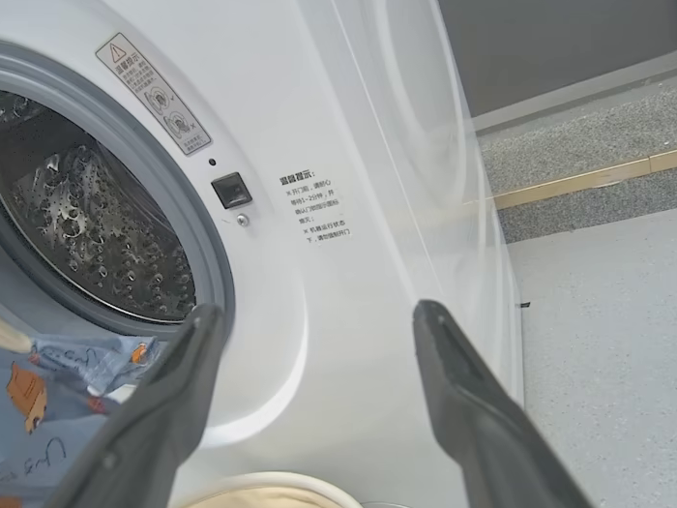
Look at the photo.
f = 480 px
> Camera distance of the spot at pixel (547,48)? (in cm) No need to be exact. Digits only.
108
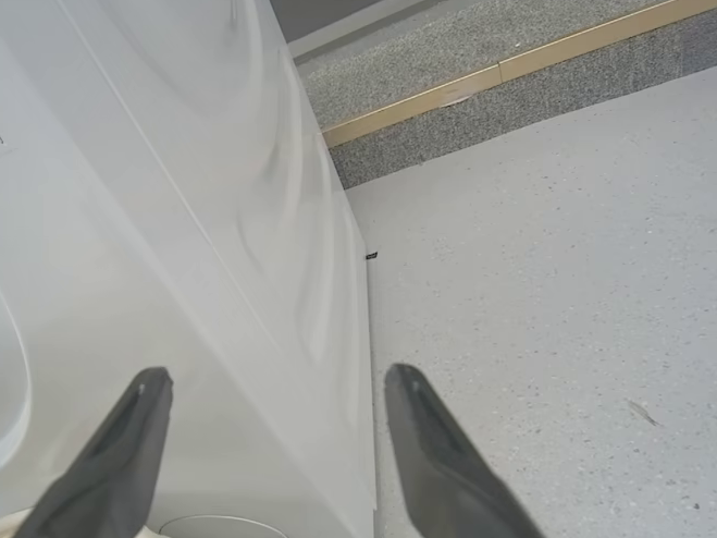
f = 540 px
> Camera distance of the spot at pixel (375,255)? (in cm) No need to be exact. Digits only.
80
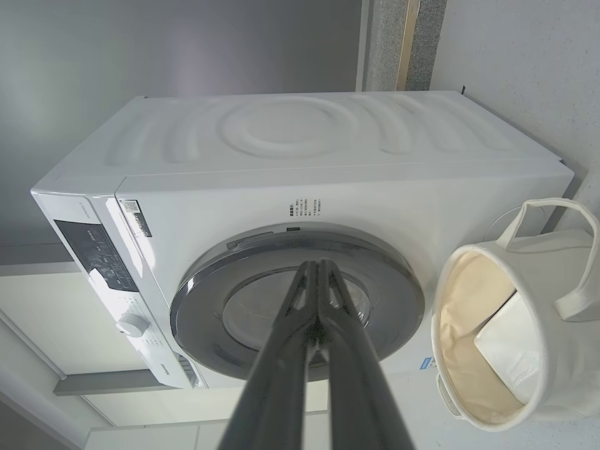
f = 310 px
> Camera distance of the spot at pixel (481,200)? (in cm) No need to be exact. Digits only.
48
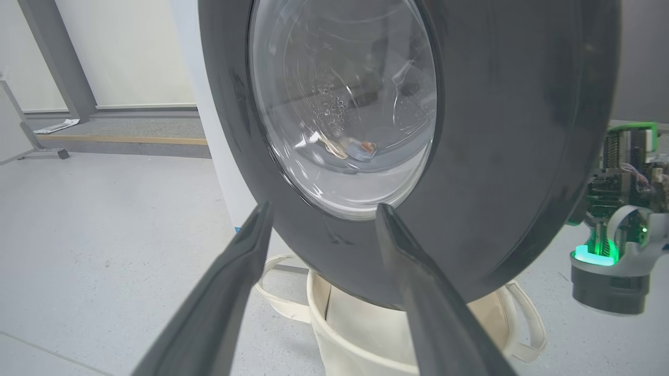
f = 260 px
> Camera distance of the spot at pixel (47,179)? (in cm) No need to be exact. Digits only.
125
